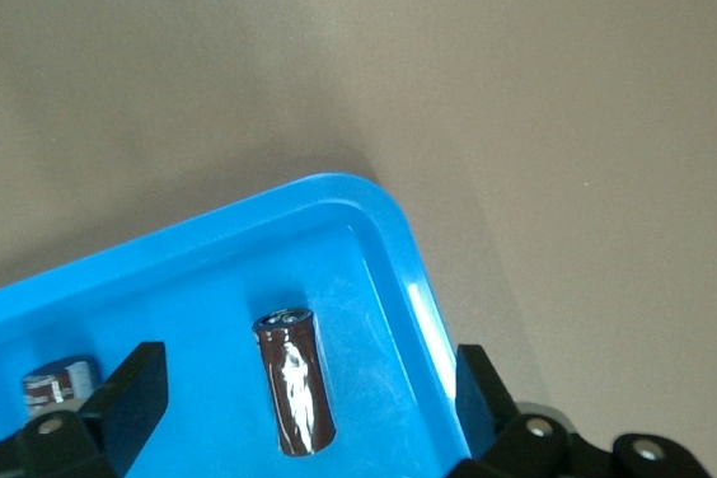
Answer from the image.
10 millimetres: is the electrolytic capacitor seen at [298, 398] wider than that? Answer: yes
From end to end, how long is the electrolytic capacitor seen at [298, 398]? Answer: About 66 millimetres, I think.
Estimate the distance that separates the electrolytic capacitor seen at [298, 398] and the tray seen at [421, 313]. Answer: The distance is about 67 millimetres.
